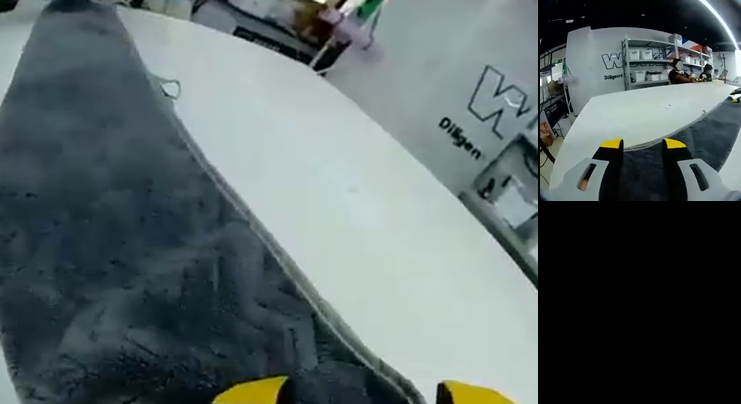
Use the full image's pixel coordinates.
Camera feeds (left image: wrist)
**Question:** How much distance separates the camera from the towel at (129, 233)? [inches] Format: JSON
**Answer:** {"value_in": 5.7}

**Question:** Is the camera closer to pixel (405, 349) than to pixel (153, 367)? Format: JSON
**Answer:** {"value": false}

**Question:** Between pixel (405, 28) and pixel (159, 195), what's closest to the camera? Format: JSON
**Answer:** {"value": "pixel (159, 195)"}

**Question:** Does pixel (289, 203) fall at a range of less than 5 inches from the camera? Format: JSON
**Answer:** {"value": false}

